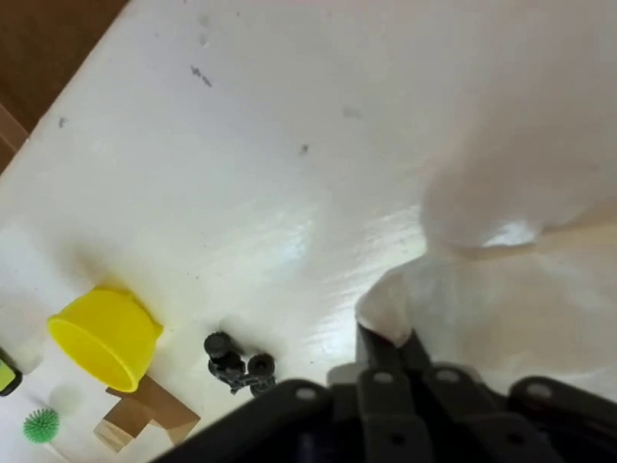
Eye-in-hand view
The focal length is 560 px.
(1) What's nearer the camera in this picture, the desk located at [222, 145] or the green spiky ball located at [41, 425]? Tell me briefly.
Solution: the desk
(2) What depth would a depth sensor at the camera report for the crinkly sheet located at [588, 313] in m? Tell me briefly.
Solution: That's 0.161 metres.
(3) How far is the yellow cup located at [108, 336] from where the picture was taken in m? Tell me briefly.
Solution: It's roughly 0.287 metres from the lens.
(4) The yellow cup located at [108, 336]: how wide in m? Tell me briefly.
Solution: Roughly 0.053 metres.
